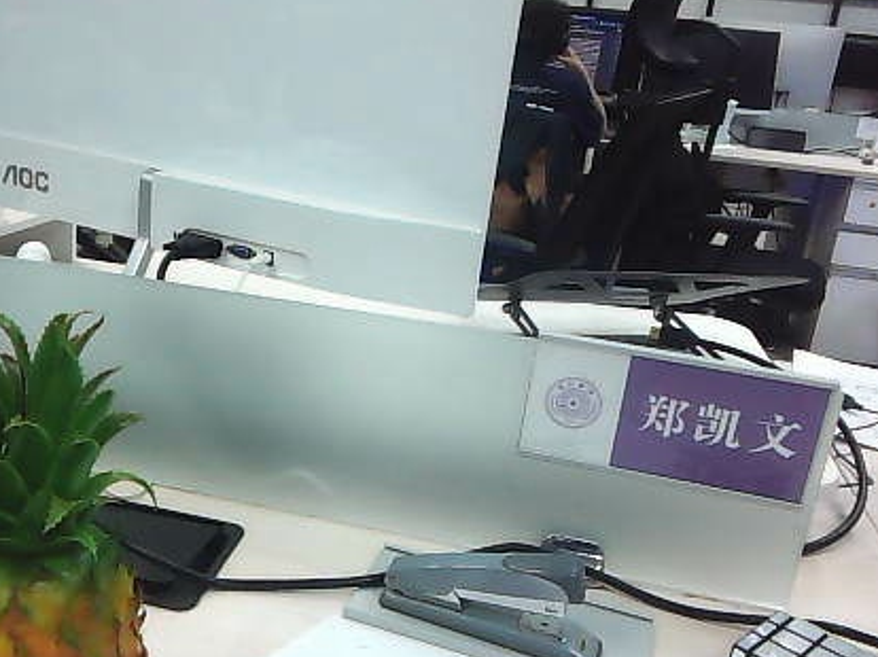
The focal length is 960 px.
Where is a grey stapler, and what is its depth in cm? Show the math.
Pixel: (503, 598)
Endpoints: (486, 638), (514, 553)
Span in pixels = sqrt((514 - 486)^2 + (638 - 553)^2) = 89 px
True span ≈ 5.3 cm
Depth = focal length * true span / span in pixels = 960 * 5.3 / 89 = 57.2 cm
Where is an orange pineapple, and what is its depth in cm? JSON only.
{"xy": [32, 613], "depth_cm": 39.8}
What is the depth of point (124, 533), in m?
0.665
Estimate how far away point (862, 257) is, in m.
3.561
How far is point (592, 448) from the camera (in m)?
0.641
